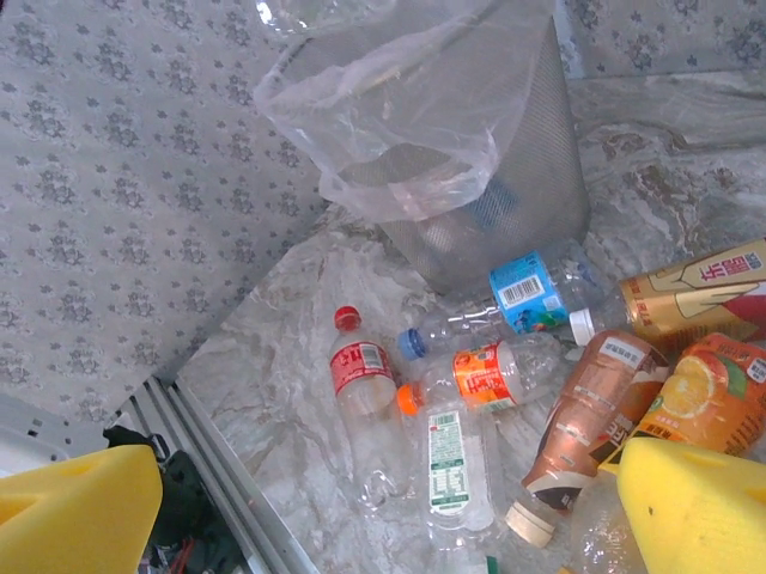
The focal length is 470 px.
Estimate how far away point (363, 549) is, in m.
0.41
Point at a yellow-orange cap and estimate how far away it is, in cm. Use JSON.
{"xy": [405, 397], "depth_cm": 44.4}
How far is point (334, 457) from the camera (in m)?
0.48
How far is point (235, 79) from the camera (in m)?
0.72
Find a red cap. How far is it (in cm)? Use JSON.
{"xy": [347, 316], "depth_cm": 55.0}
